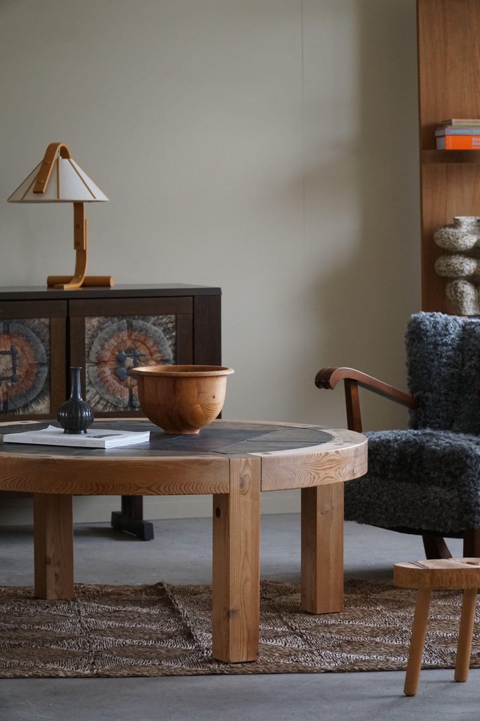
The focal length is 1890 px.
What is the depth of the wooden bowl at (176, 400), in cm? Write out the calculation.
Endpoints: (131, 373), (233, 373)
Actual size: about 26.1 cm
Apparent size = 233 - 131 = 102 px
Distance from the camera = focal length * actual size / apparent size = 1890 * 26.1 / 102 = 483.6 cm
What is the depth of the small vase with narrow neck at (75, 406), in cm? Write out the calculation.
Endpoints: (75, 367), (75, 434)
Actual size: about 17.1 cm
Apparent size = 434 - 367 = 67 px
Distance from the camera = focal length * actual size / apparent size = 1890 * 17.1 / 67 = 482.4 cm
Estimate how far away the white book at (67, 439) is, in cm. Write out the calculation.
Endpoints: (10, 433), (148, 442)
Actual size: about 34.4 cm
Apparent size = sqrt((148 - 10)^2 + (442 - 433)^2) = 138 px
Distance from the camera = focal length * actual size / apparent size = 1890 * 34.4 / 138 = 471.1 cm
